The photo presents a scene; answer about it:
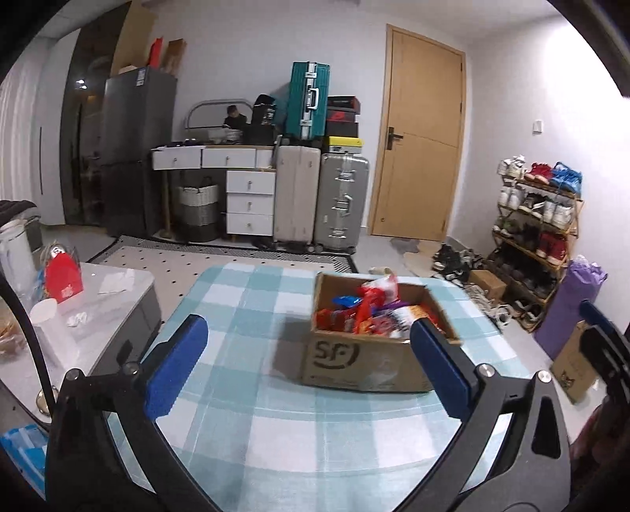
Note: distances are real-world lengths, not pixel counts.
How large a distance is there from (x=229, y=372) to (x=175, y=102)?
2420 mm

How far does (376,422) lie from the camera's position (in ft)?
0.82

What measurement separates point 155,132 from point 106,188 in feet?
2.19

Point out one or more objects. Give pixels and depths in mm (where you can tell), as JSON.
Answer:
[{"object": "checked tablecloth", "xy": [275, 425], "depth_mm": 240}, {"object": "snack packets", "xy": [370, 315], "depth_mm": 332}, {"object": "shoe rack", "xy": [539, 221]}, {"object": "side table", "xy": [108, 307], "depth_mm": 481}, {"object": "red carton", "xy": [63, 272]}, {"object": "cardboard box", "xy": [366, 355], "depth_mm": 270}]

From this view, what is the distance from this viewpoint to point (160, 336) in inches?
13.44

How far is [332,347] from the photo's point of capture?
0.895ft

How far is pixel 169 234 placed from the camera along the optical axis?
1.84 m

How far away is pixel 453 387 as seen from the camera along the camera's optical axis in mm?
65

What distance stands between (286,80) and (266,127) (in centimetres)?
66.9

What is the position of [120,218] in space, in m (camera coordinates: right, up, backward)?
(-1.659, 0.254, -1.658)

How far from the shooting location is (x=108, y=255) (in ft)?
4.64

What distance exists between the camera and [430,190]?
7.492 feet

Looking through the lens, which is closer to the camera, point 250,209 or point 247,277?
point 247,277

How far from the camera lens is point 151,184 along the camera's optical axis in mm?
1662

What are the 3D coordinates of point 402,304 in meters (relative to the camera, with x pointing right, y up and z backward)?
(0.154, -0.094, -0.369)

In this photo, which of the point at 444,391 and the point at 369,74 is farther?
the point at 369,74

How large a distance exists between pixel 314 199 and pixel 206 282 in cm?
131.6
